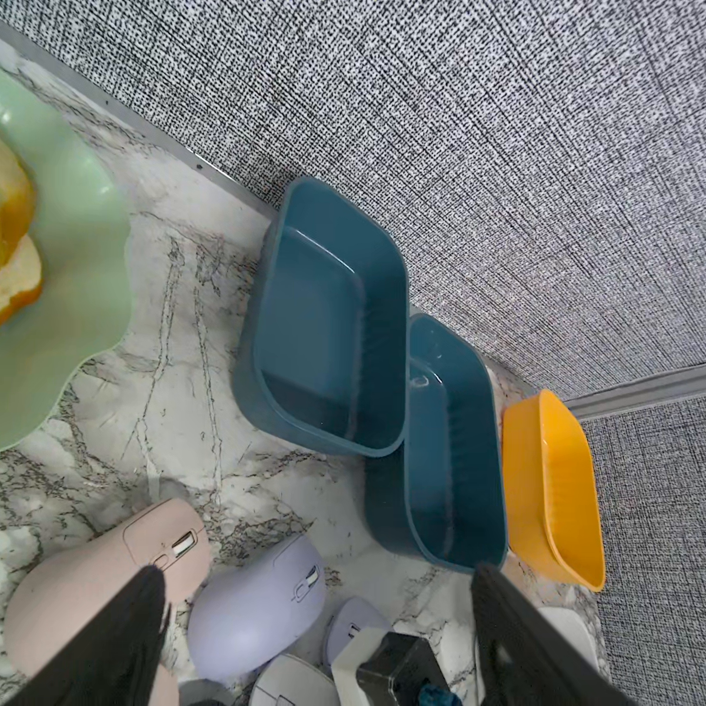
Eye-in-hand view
**If a laser pointer's dot moved from the lilac mouse located at x=257, y=606 to the pink mouse located at x=69, y=586 on a screen displaying this picture, would it travel right or left?**
left

**Which direction, left or right as seen in the image, should the lilac mouse located at x=257, y=606 be nudged to get it closer to the pink mouse located at x=69, y=586?**
left

